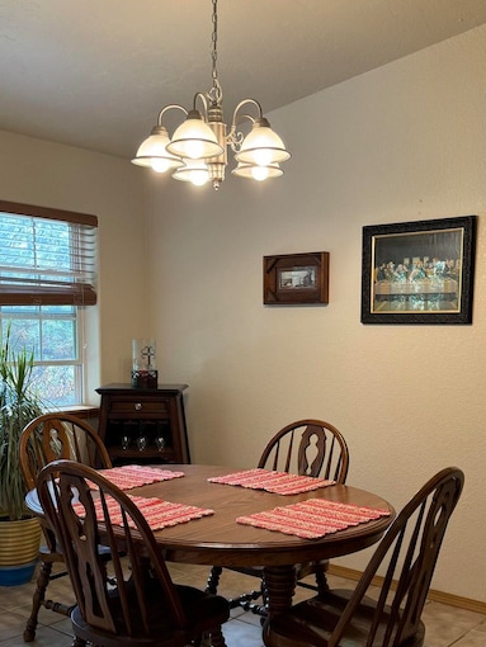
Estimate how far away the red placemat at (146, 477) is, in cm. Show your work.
Endpoints: (107, 480), (183, 471)
Physical size ~ 32.4 cm
Size in pixels = sqrt((183 - 107)**2 + (480 - 471)**2) = 77 px
Focal length ~ 730 px
Depth = focal length * physical size / size in pixels = 730 * 32.4 / 77 = 307.2 cm
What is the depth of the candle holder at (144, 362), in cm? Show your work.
Endpoints: (143, 340), (143, 389)
Physical size ~ 31.5 cm
Size in pixels = 389 - 340 = 49 px
Depth = focal length * physical size / size in pixels = 730 * 31.5 / 49 = 469.3 cm
